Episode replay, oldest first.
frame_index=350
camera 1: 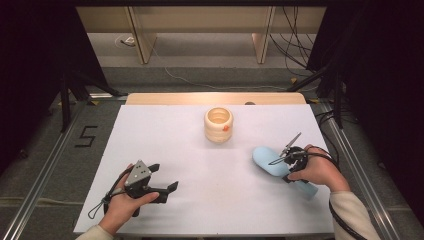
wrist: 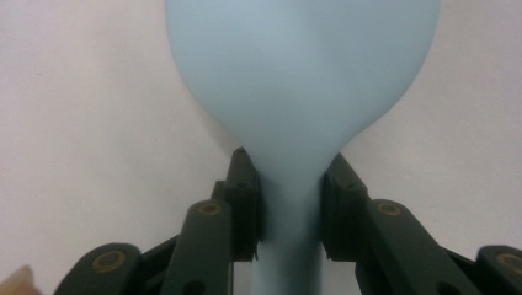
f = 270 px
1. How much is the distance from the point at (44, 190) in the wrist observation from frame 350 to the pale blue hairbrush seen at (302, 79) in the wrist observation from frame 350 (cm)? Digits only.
13.1
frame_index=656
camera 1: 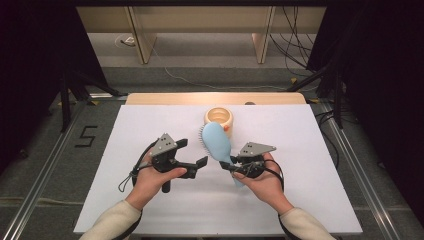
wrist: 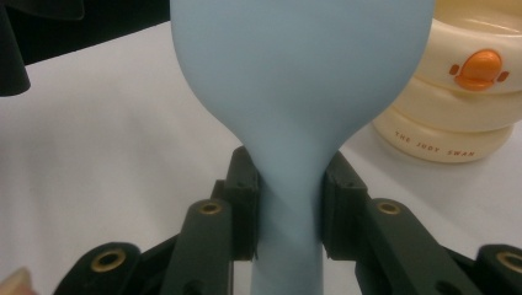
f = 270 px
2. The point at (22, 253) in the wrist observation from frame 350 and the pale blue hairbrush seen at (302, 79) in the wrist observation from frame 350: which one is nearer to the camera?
pale blue hairbrush seen at (302, 79) in the wrist observation from frame 350
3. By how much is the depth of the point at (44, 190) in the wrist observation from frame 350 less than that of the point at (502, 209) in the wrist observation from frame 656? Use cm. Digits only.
5.4
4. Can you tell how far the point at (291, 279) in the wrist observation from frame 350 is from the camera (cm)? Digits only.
8.1
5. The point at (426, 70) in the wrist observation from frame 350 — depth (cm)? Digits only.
11.4
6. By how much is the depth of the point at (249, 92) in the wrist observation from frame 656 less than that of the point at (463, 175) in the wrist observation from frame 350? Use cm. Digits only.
4.6
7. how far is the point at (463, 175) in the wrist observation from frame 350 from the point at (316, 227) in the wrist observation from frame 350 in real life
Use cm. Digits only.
8.1
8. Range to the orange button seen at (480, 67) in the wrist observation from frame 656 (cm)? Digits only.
14.3
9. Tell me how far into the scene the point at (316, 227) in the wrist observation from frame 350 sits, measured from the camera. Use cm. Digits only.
8.4
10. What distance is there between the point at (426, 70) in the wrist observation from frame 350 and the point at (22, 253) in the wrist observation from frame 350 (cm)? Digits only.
20.6
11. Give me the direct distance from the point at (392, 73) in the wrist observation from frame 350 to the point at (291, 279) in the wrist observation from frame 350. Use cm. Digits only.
6.7
